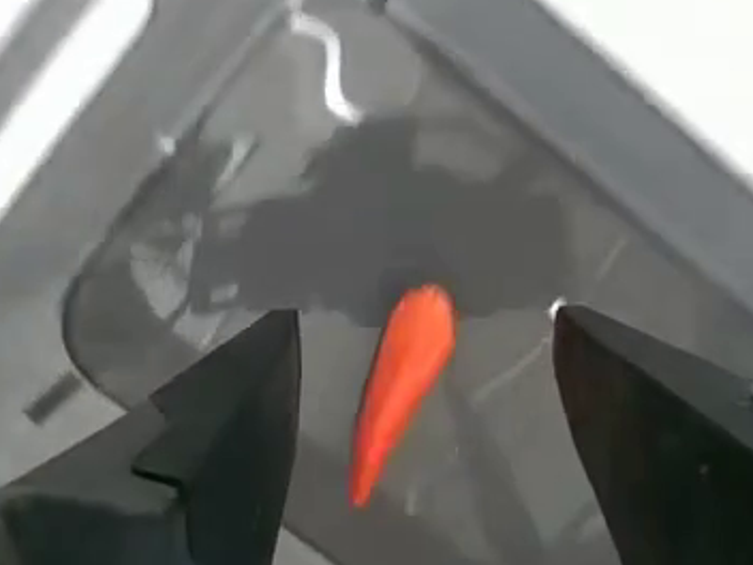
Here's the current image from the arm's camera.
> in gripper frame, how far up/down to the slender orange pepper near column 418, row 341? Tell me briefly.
Go 2.8 centimeters down.
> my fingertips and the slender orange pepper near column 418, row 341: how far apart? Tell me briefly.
5.8 centimeters.
